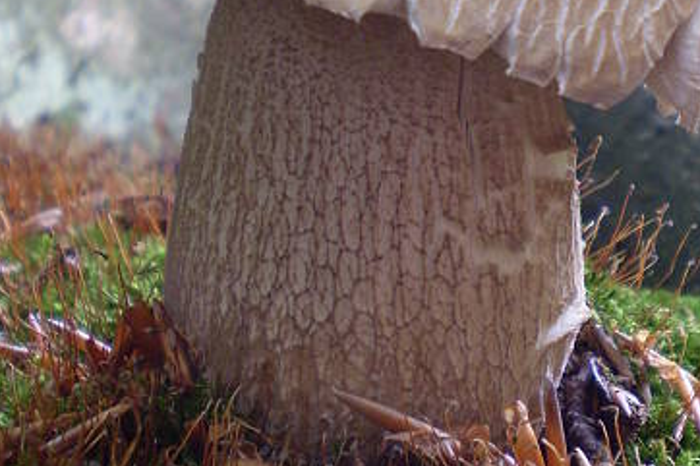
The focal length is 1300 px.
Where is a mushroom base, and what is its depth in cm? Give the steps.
Pixel: (368, 223)
Edges: (213, 14), (511, 401)
Span in pixels = √((511 − 213)² + (401 − 14)²) = 488 px
True span ≈ 6.4 cm
Distance from the camera = focal length × true span ÷ span in pixels = 1300 × 6.4 ÷ 488 = 17.0 cm
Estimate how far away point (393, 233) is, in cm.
16.8
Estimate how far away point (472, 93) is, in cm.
16.8
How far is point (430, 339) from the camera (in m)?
0.170
